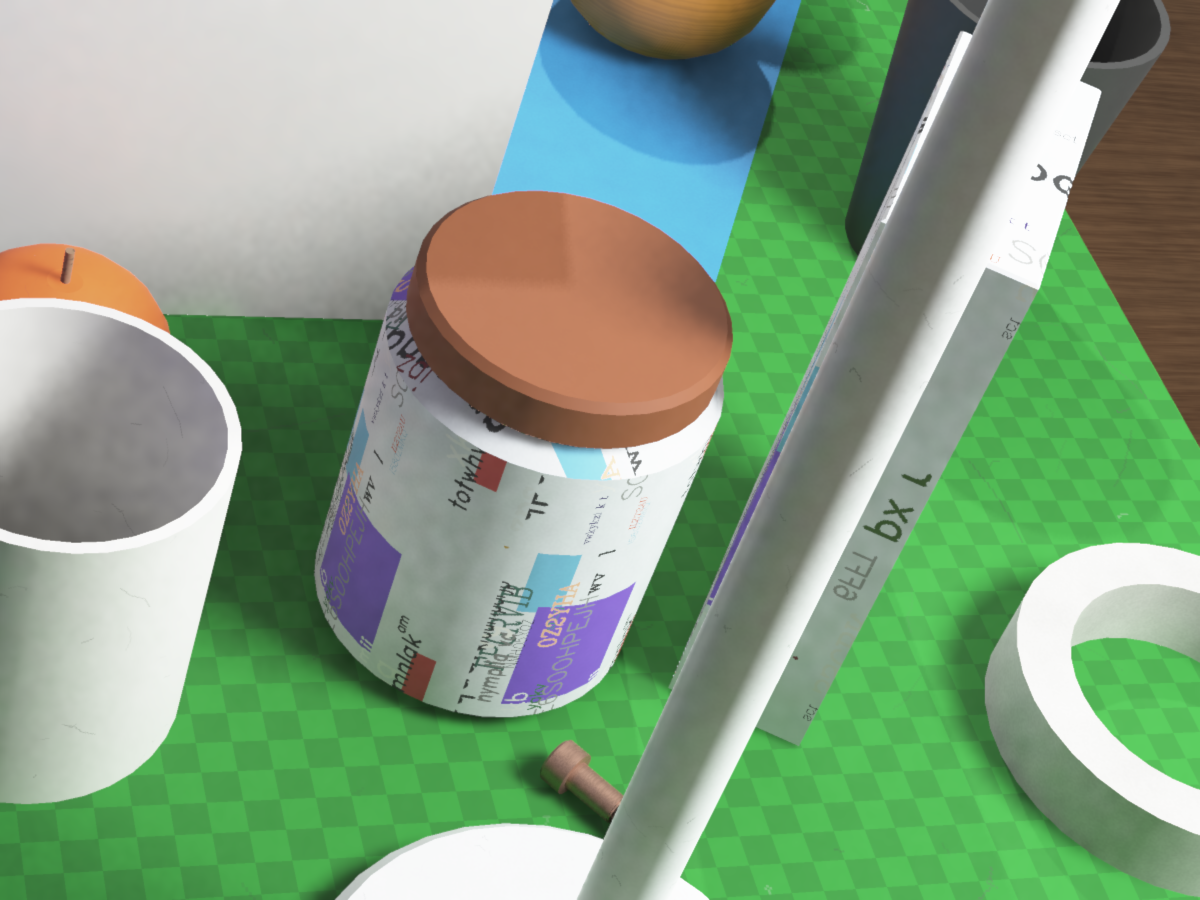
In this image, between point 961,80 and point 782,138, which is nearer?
point 961,80

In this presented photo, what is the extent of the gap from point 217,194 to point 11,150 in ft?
0.192

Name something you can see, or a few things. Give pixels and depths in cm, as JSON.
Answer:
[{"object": "jar", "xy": [521, 451], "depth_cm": 57.3}]

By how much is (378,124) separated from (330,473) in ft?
0.318

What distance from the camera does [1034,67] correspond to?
0.369 metres

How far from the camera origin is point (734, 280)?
2.621 ft

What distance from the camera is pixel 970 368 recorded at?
571 millimetres

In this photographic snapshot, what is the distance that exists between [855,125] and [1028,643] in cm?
26.2

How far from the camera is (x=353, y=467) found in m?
0.616

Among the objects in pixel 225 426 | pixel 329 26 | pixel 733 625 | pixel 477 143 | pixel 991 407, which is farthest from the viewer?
pixel 991 407

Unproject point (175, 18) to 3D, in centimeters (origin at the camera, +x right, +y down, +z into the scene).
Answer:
(-10.9, -11.1, 64.0)

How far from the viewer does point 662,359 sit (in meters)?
0.582

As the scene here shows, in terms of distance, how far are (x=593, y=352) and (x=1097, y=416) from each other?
27.6 centimetres

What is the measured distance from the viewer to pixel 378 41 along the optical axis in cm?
66.3

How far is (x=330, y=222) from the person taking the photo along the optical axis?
2.314ft

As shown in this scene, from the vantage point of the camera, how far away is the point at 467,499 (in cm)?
58.4

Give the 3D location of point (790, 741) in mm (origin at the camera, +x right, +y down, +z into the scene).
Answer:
(51, 78, 663)

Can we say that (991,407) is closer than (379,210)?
No
